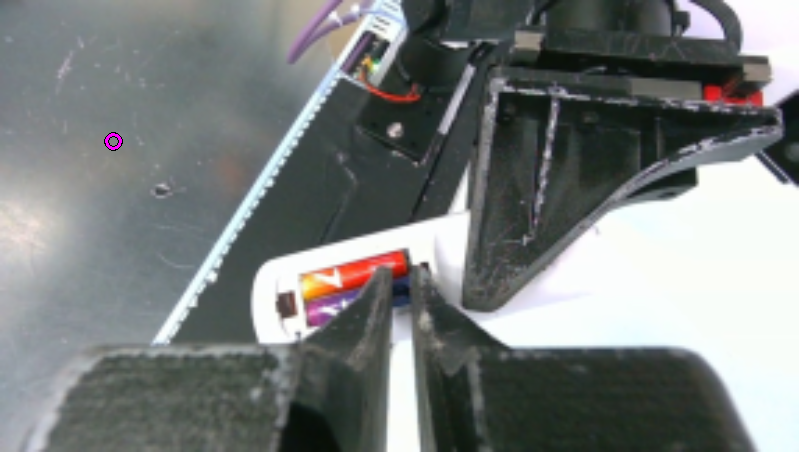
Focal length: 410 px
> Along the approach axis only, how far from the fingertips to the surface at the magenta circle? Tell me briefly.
About 172 mm.
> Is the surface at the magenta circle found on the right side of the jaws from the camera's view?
no
